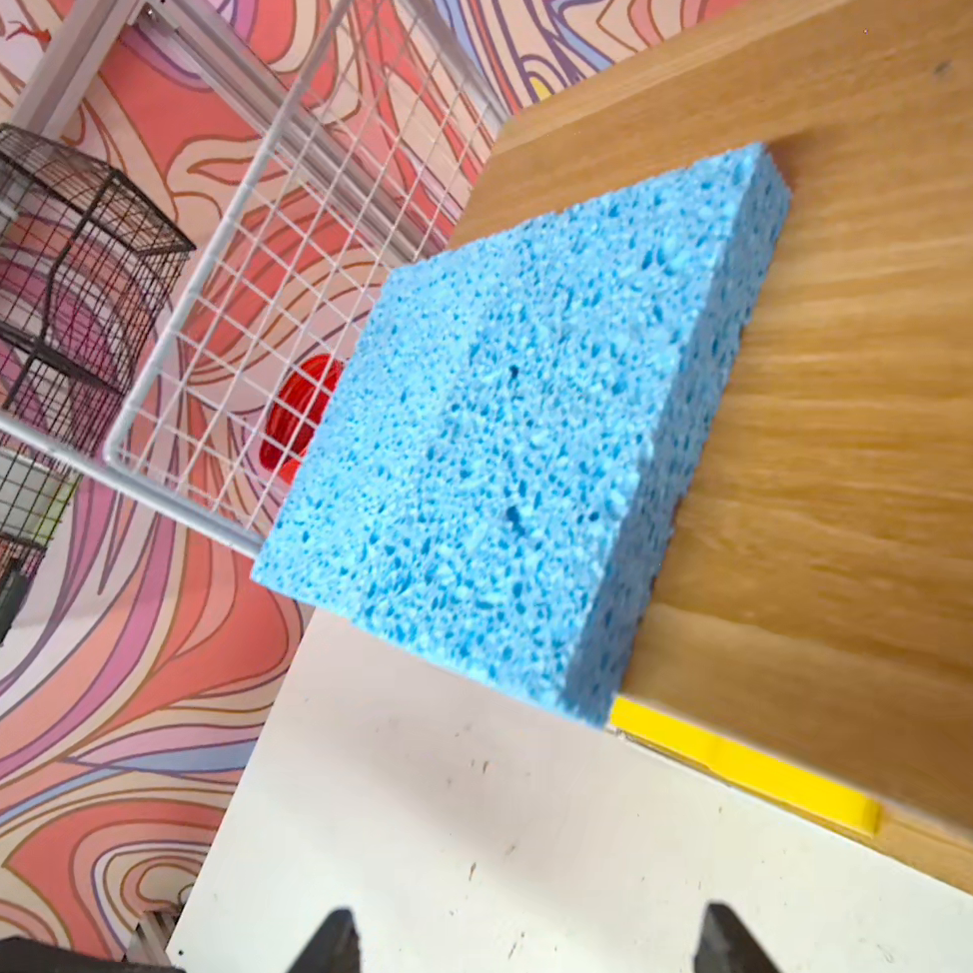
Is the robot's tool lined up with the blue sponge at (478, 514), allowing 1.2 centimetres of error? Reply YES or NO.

NO

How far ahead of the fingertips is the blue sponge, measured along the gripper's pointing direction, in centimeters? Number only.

8.6

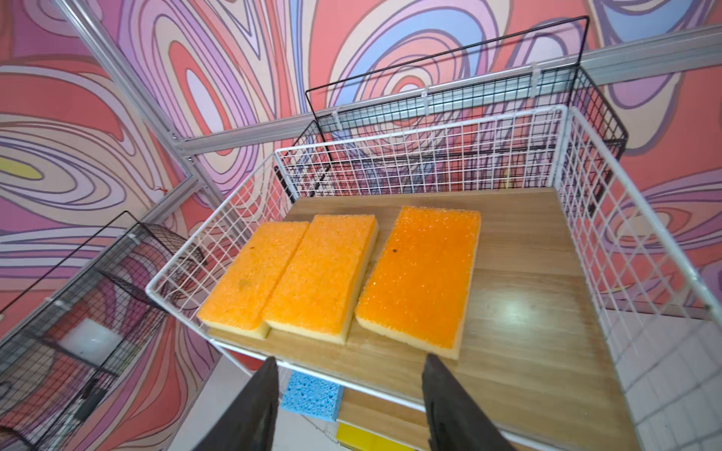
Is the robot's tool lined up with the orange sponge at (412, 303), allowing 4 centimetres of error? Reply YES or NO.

NO

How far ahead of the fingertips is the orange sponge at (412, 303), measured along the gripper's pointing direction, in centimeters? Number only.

7.2

